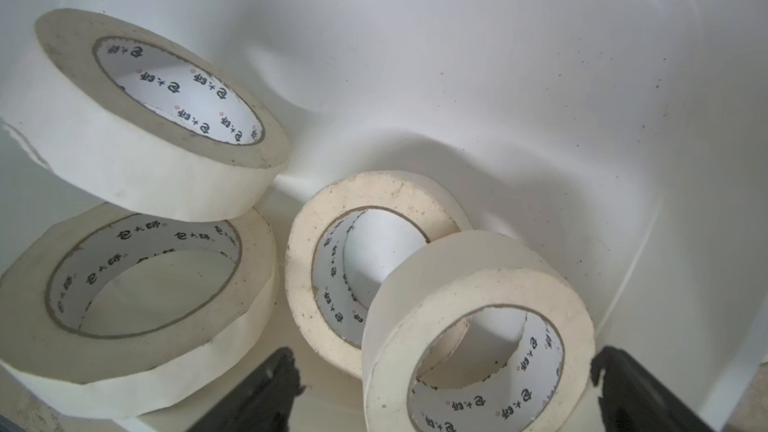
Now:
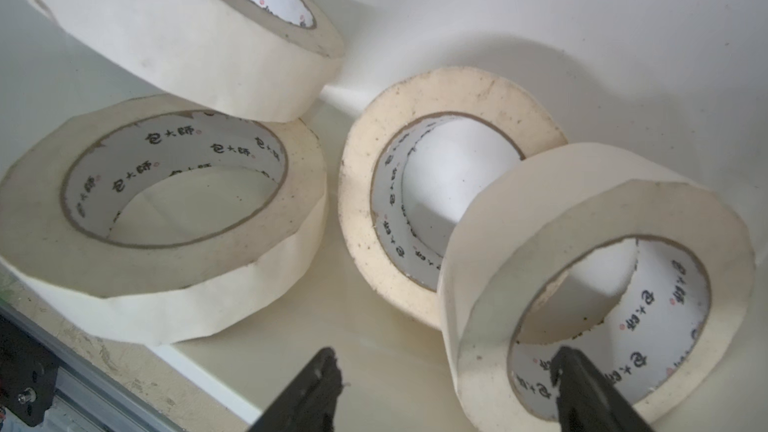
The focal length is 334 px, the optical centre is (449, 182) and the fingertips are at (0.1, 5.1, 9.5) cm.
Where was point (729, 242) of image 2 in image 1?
[566, 303]
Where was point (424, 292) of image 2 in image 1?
[358, 352]
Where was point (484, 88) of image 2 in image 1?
[396, 188]
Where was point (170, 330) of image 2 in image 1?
[136, 405]
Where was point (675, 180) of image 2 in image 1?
[513, 265]
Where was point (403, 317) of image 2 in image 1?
[340, 373]
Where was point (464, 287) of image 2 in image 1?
[370, 352]
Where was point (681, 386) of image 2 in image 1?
[557, 414]
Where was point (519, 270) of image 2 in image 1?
[405, 338]
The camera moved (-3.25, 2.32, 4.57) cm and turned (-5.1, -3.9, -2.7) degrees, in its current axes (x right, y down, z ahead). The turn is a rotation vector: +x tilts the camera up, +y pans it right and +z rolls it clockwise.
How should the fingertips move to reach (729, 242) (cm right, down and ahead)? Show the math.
Match in image 1: (566, 303)
Lens distortion: small
Without the rotation = (566, 303) rotated by (5.1, 3.9, 2.7) degrees = (583, 279)
Parallax in x = 583 - 729 = -146 px
Pixels from centre = 583 - 449 = 134 px
Depth = (focal length × move right - pixels from centre × move ahead) / parallax = (334 × (-3.25) - 134 × 4.57) / (-146) = (-1085.5 - 612.38) / (-146) = -1697.88 / (-146) = 11.6 cm
Right of the camera = (x - centre x) × depth / focal length = (729 - 449) × 11.6 / 334 = 9.7 cm
Down from the camera = (y - centre y) × depth / focal length = (242 - 182) × 11.6 / 334 = 2.1 cm
From the fingertips = (right, down, depth) - fingertips = (9.7, 2.1, 11.6) - (0.1, 5.1, 9.5) = (9.6, -3.0, 2.1) cm
Is that point where the fingertips would close? no
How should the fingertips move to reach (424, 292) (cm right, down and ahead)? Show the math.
Match in image 1: (358, 352)
Lens distortion: small
Without the rotation = (358, 352) rotated by (5.1, 3.9, 2.7) degrees = (378, 310)
Parallax in x = 378 - 424 = -46 px
Pixels from centre = 378 - 449 = -71 px
Depth = (focal length × move right - pixels from centre × move ahead) / parallax = (334 × (-3.25) - (-71) × 4.57) / (-46) = (-1085.5 - (-324.47)) / (-46) = -761.03 / (-46) = 16.5 cm
Right of the camera ≈ -1.2 cm
Down from the camera ≈ 5.1 cm
From the fingertips = (right, down, depth) - fingertips = (-1.2, 5.1, 16.5) - (0.1, 5.1, 9.5) = (-1.3, 0.0, 7.0) cm
Is that point where the fingertips would close? no
